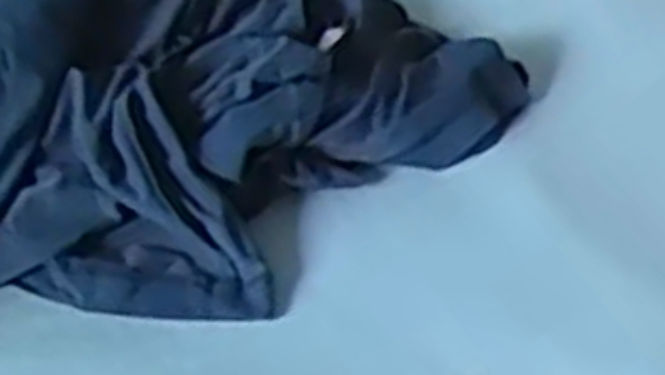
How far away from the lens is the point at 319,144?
517 millimetres

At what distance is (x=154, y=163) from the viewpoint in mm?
493

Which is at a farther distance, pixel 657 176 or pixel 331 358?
pixel 657 176

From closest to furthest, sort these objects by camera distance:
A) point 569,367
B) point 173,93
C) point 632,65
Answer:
point 569,367 → point 173,93 → point 632,65

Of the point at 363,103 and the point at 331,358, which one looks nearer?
the point at 331,358

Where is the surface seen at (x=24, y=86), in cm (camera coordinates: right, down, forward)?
(-12.6, -4.1, 51.6)

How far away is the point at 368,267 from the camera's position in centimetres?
49.7

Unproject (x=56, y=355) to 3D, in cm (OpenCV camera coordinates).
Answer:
(-10.5, 6.4, 47.7)

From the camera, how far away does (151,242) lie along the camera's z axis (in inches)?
19.88

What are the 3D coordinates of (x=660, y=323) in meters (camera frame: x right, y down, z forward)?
(0.120, 0.050, 0.471)

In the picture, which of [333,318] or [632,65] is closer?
[333,318]

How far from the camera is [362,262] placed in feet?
1.635

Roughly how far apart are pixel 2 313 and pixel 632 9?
0.311 m

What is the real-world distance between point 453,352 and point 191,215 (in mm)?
112

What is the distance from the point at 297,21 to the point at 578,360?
0.652ft

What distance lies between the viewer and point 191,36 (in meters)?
0.551

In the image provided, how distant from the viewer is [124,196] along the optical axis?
498 mm

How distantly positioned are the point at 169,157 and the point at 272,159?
4.1 centimetres

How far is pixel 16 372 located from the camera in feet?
1.545

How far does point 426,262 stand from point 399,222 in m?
0.023

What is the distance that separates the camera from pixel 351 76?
0.520 meters

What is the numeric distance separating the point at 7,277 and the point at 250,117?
0.377 ft

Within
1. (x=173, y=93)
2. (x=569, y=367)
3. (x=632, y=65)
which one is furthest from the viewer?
(x=632, y=65)
